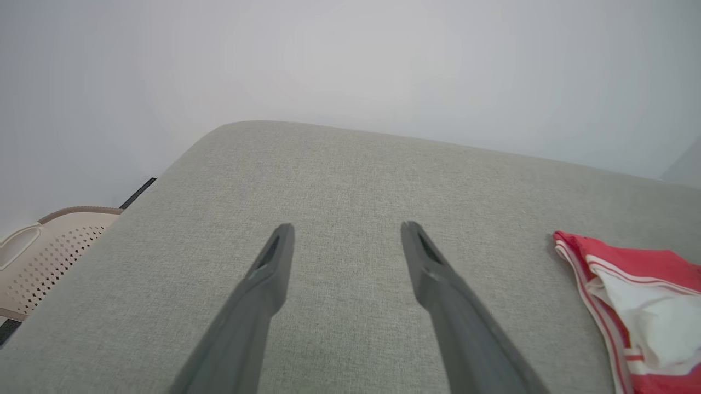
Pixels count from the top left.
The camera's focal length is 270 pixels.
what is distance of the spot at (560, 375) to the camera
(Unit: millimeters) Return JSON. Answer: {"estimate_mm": 185}
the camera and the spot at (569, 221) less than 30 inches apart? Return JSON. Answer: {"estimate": true}
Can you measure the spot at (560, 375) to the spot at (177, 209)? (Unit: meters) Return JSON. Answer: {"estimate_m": 0.370}
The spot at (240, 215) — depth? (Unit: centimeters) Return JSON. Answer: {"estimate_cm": 28.1}
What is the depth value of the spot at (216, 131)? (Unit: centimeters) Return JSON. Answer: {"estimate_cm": 41.7}
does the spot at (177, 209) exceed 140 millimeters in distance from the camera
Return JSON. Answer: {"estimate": true}
